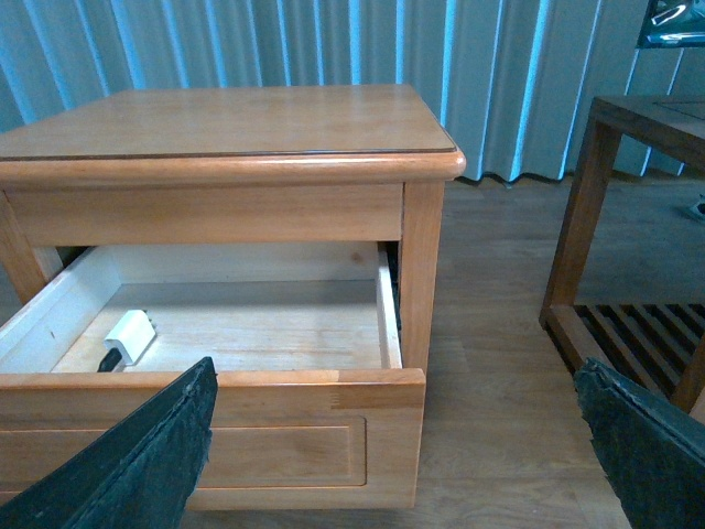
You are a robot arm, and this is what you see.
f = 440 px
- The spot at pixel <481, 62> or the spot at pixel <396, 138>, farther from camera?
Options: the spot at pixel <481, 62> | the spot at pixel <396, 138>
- the spot at pixel <481, 62>
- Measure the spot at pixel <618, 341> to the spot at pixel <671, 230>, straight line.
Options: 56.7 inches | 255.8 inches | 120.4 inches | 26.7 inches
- 26.7 inches
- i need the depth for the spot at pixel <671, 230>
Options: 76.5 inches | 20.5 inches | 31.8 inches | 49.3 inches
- 49.3 inches
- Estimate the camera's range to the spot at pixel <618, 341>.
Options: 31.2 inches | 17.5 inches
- 31.2 inches
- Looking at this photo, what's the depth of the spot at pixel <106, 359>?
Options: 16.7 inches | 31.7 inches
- 16.7 inches
